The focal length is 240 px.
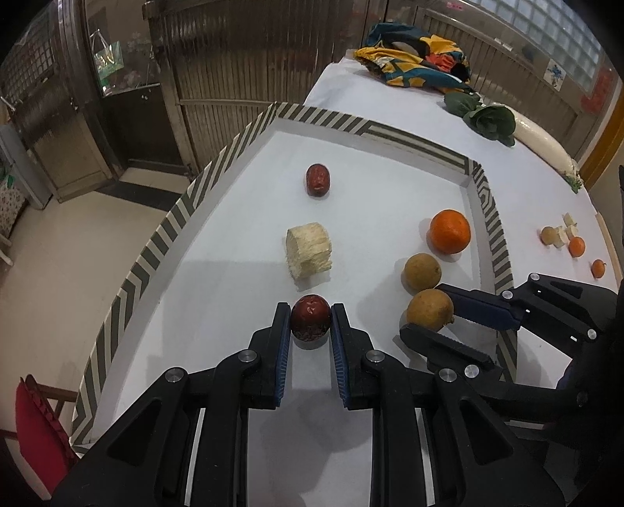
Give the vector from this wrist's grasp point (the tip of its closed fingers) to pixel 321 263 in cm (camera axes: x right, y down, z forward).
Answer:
(0.8, -3.0, 0.6)

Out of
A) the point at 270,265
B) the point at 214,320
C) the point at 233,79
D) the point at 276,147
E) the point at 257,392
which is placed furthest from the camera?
the point at 233,79

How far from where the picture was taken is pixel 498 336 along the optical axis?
4.52 inches

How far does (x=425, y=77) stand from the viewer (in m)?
0.35

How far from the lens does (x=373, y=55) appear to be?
1.108ft

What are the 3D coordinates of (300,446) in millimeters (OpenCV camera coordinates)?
(-5, 103, 99)

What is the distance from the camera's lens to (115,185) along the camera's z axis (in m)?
1.26

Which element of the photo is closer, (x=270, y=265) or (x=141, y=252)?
(x=141, y=252)

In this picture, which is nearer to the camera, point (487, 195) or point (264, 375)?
point (264, 375)

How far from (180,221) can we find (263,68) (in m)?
0.75

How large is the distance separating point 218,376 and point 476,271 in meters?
0.19

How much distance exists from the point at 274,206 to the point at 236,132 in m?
0.87

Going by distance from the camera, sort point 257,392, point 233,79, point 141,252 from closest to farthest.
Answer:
point 257,392 < point 141,252 < point 233,79

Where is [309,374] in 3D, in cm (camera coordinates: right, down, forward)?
(0.0, 6.6, 12.1)

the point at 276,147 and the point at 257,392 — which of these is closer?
the point at 257,392

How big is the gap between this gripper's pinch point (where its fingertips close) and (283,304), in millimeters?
21

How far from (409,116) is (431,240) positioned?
24.3 cm

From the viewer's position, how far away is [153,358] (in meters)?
0.11

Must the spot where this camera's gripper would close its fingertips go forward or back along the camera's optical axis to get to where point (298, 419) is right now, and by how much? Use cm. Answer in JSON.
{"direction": "back", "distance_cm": 2.3}

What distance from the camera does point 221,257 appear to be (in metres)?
0.15

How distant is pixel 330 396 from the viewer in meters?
0.12

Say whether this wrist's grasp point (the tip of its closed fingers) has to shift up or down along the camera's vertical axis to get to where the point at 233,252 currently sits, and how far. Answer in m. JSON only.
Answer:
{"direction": "up", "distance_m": 0.036}

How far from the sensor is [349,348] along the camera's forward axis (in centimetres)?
8.5

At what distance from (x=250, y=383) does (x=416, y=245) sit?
151 millimetres

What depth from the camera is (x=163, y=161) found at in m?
1.25

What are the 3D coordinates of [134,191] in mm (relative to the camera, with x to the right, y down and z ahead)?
(-1147, -418, 1235)

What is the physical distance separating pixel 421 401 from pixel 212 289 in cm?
12.9
